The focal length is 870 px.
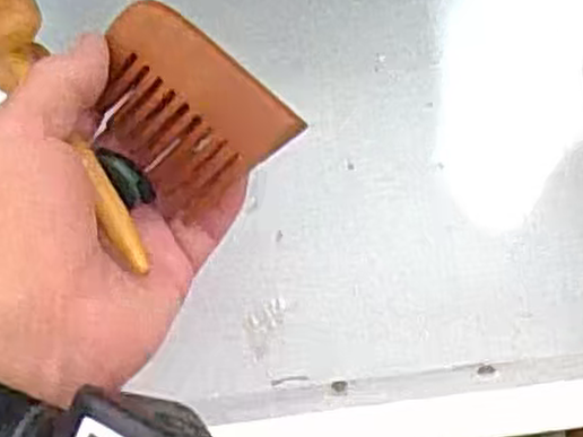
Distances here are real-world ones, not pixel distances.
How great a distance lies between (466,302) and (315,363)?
0.080 meters

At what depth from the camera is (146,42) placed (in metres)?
0.277

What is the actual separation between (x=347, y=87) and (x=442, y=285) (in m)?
0.106

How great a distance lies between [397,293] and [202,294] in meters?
0.094

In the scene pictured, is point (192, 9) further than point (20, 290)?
Yes

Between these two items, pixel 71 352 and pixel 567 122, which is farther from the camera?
pixel 567 122

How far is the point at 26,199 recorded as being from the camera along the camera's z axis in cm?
22.7

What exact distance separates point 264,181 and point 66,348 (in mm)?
196

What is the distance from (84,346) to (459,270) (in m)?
0.234

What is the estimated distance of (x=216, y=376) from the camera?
38.5cm

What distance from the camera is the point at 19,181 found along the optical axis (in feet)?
0.749

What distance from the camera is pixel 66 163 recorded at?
246 mm

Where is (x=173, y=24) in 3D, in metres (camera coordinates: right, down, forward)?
(-0.037, -0.061, 0.276)

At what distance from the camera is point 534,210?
42.7 centimetres

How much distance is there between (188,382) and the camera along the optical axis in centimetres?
37.9

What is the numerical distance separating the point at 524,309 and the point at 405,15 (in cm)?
15.5

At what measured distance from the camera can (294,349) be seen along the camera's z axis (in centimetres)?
40.0

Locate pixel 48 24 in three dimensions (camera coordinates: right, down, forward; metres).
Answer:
(-0.113, -0.090, 0.403)

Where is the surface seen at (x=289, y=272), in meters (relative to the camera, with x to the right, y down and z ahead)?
(-0.001, 0.025, 0.405)

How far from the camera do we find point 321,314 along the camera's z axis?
40.6cm
